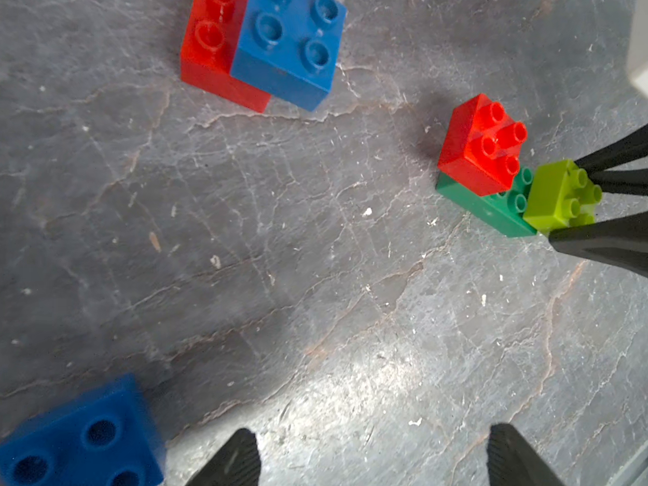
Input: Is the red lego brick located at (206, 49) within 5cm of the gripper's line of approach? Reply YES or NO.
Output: NO
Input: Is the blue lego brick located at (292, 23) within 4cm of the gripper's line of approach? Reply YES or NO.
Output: NO
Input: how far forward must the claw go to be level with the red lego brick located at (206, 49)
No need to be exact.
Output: 7cm
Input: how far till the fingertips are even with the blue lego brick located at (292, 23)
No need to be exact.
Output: 7cm
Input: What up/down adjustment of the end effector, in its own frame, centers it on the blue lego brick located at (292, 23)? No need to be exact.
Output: up by 10cm
